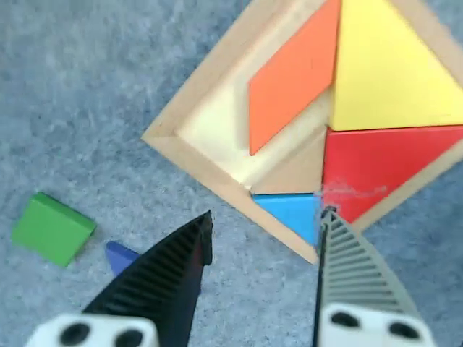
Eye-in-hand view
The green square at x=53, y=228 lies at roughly 18 cm from the camera.
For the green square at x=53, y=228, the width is 3 cm.
